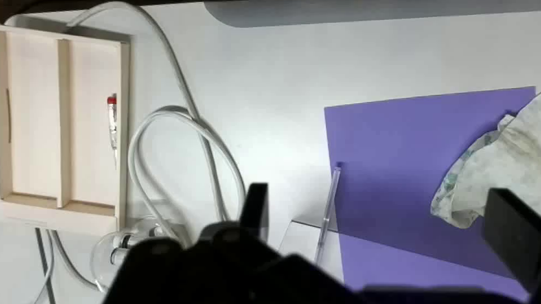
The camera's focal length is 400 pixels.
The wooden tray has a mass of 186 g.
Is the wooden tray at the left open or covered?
Open

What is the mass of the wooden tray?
186 g

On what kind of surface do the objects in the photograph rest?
The objects rest on a smooth, pale white or grey surface.

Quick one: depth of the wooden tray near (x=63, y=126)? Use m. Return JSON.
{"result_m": 0.612}

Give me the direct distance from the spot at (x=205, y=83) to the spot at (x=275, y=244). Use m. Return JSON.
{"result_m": 0.252}

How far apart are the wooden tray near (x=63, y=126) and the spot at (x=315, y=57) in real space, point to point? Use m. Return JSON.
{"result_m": 0.380}

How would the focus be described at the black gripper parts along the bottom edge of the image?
Dark and lacking fine detail

